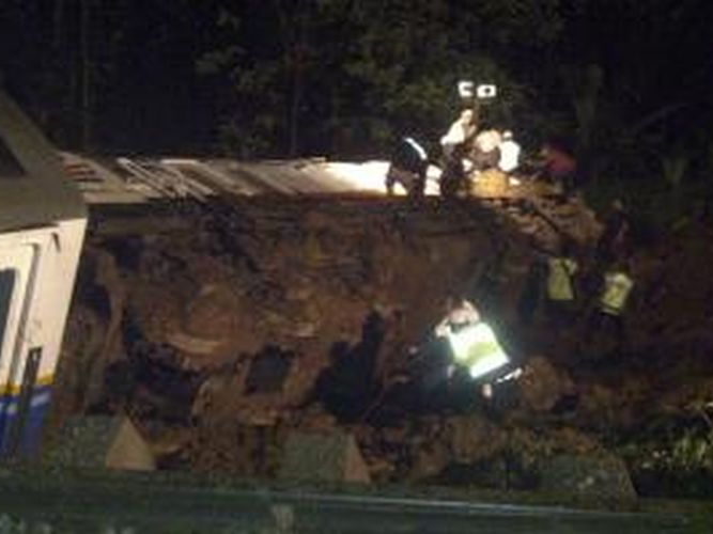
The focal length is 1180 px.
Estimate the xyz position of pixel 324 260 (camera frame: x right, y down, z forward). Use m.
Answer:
(-0.27, -0.06, 10.06)

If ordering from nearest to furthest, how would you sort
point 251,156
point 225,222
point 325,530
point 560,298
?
point 325,530, point 225,222, point 560,298, point 251,156

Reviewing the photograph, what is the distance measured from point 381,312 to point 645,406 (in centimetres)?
237

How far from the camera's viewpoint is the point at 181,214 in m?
9.24

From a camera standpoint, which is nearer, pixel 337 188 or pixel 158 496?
pixel 158 496

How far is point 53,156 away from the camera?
6.37 meters

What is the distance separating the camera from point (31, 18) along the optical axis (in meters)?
16.0

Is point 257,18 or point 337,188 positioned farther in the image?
point 257,18

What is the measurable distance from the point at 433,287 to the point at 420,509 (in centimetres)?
653

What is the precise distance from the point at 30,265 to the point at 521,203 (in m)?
6.86

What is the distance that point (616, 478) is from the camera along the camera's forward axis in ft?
15.7

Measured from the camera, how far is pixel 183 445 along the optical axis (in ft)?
27.1

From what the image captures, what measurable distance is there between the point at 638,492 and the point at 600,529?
13.5ft

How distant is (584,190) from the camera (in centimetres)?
1481

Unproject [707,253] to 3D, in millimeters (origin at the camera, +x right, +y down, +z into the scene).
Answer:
(3882, -148, 13146)

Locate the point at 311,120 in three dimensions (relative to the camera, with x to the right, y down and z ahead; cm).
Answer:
(-61, -200, 1610)

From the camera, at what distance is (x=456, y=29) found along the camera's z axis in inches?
590

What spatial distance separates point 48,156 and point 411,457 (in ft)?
12.1

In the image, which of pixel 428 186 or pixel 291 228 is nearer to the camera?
pixel 291 228

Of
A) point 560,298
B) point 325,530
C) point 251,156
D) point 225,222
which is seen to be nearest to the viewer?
point 325,530

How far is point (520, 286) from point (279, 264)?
2.97 meters

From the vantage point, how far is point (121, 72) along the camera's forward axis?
16474 millimetres

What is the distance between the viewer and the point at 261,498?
14.0 ft
